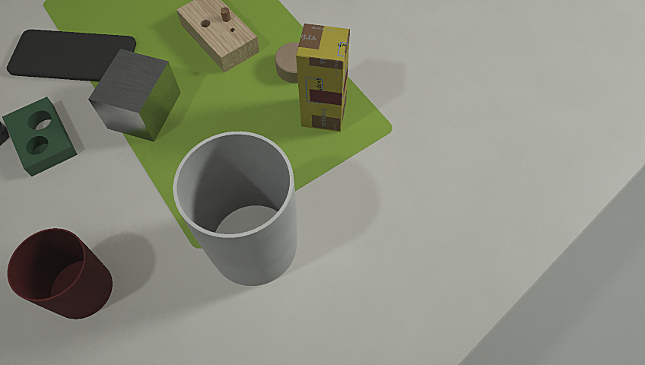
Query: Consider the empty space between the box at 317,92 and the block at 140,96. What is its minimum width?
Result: Around 15.7 centimetres
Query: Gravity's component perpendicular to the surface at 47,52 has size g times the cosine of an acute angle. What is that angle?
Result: Around 0 degrees
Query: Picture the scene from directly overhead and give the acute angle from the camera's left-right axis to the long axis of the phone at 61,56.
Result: Around 5 degrees
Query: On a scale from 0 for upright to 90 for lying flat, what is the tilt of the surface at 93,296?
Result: Around 3 degrees
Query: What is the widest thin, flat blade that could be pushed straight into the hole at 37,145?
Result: Around 2.5 centimetres
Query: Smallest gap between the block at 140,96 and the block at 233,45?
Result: Around 6.0 centimetres
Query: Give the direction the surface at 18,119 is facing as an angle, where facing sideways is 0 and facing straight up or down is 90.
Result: Around 90 degrees
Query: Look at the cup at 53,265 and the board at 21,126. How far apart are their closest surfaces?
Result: Around 12.4 centimetres
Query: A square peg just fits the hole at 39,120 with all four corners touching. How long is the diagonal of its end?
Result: Around 2.7 centimetres
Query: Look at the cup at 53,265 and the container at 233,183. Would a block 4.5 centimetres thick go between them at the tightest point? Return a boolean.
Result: True
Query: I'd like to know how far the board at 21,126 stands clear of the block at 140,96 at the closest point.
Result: Around 4.3 centimetres
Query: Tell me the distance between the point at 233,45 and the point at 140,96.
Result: Around 13.9 centimetres
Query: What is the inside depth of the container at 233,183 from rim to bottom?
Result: Around 13.7 centimetres
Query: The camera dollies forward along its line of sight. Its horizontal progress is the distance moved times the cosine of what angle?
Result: Around 62 degrees
